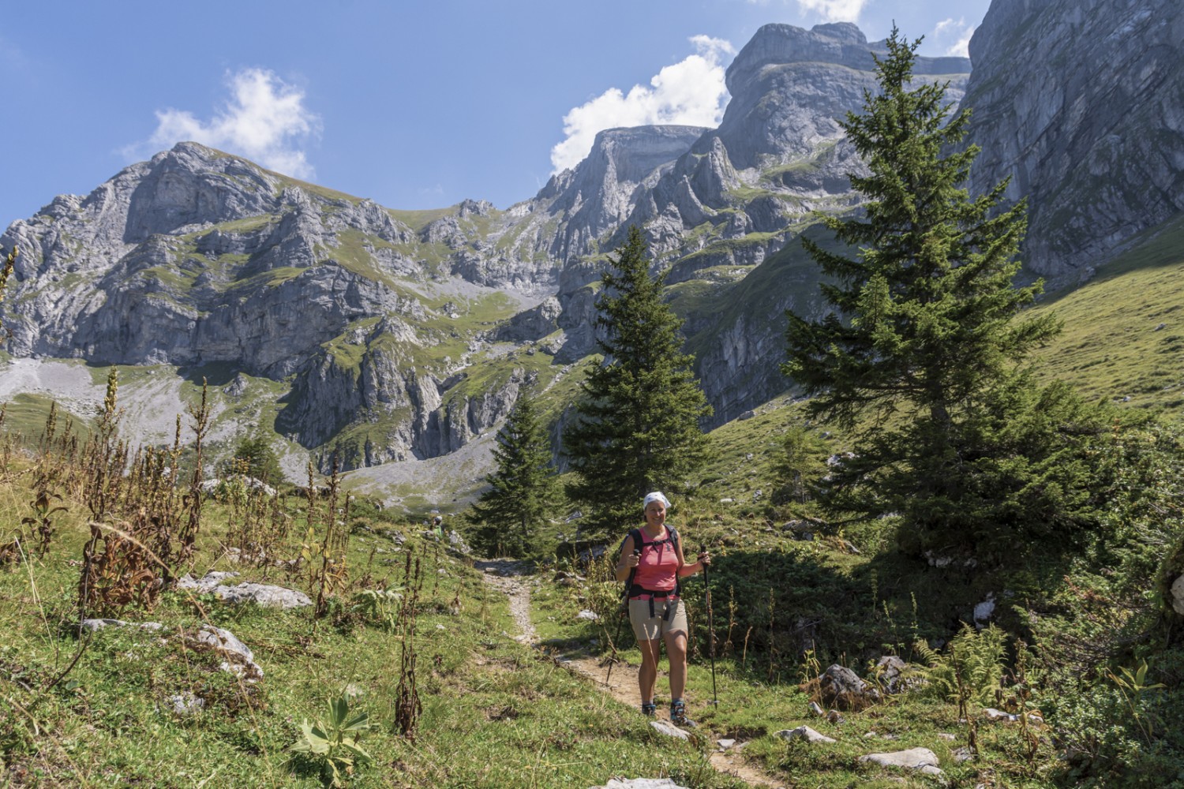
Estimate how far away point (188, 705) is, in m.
4.39
